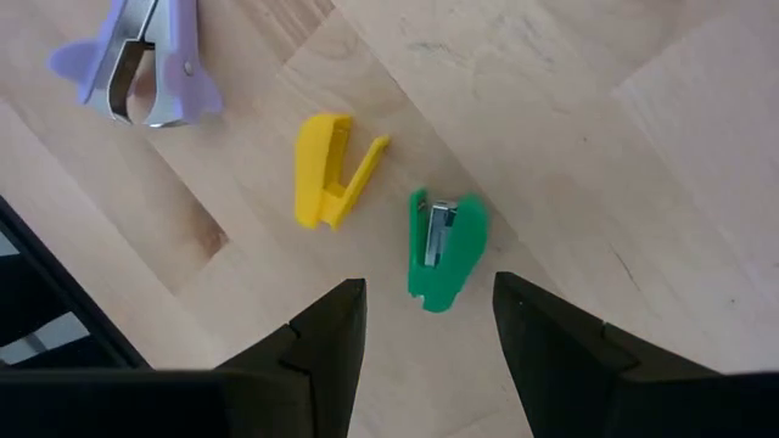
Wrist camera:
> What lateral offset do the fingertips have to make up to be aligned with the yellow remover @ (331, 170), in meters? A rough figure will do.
left 0.03
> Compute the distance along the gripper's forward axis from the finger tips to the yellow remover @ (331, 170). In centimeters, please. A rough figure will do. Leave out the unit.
3
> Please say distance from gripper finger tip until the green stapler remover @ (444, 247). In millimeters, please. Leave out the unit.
23
